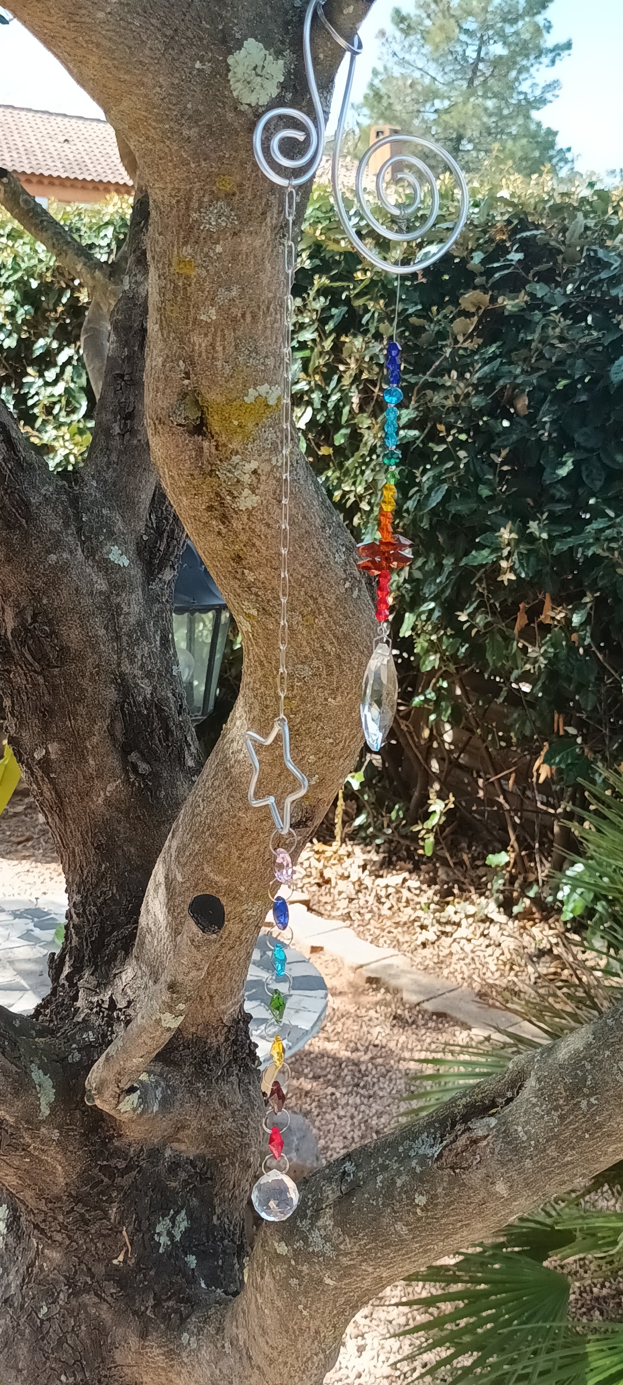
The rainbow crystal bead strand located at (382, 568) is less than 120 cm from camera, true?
yes
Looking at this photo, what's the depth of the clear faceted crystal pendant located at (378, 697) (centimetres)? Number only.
57.8
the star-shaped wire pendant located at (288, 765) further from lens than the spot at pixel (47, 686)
no
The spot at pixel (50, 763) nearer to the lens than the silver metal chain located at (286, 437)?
no
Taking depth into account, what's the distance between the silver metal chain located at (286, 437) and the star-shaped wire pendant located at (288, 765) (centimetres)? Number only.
13.6
